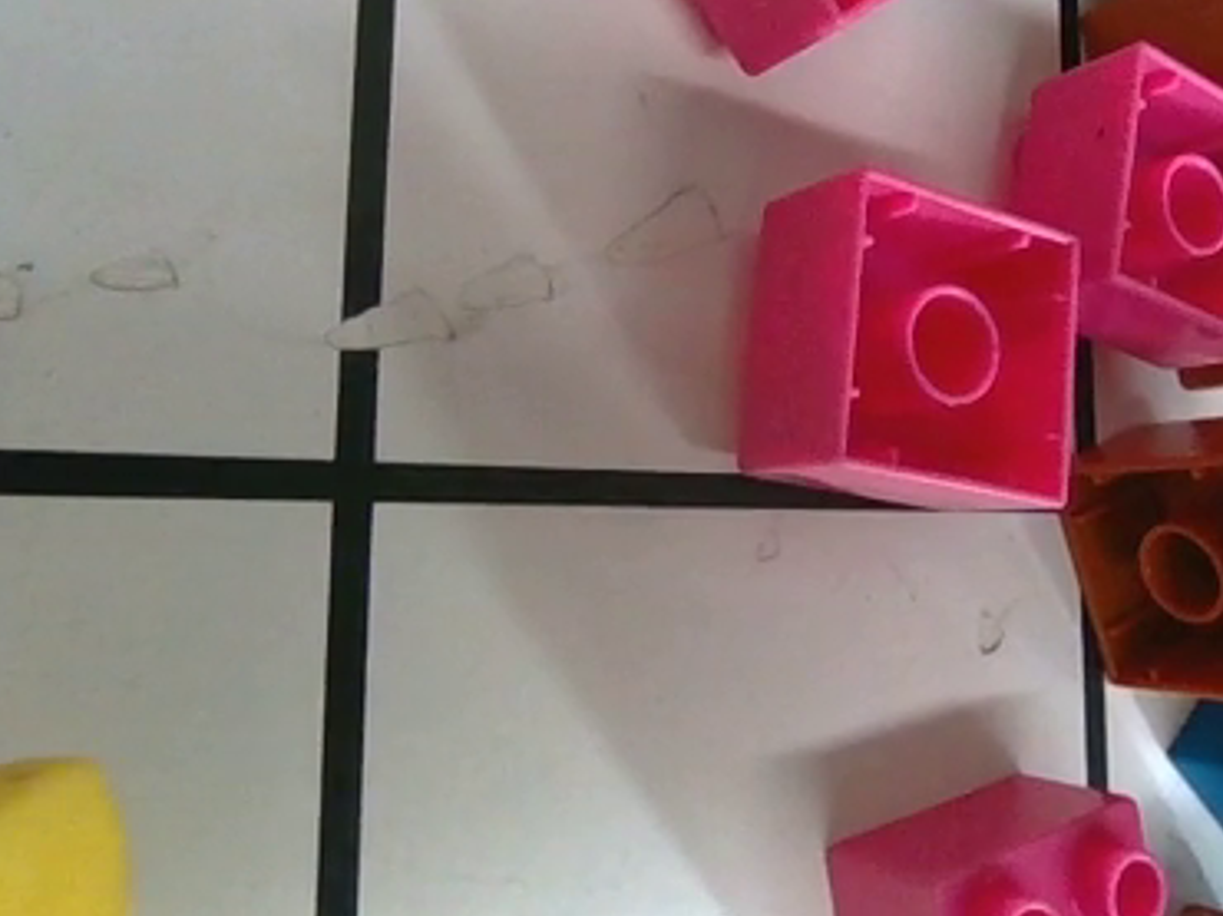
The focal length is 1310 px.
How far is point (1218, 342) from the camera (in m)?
0.167
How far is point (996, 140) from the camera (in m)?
0.178
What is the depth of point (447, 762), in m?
0.129
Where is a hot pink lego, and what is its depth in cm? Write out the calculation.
Location: (910, 338)
Edge pixels: (752, 322), (1071, 357)
Span in the image = sqrt((1071 - 752)^2 + (357 - 322)^2) = 321 px
Real span ≈ 3.6 cm
Distance = focal length * real span / span in the image = 1310 * 3.6 / 321 = 14.7 cm
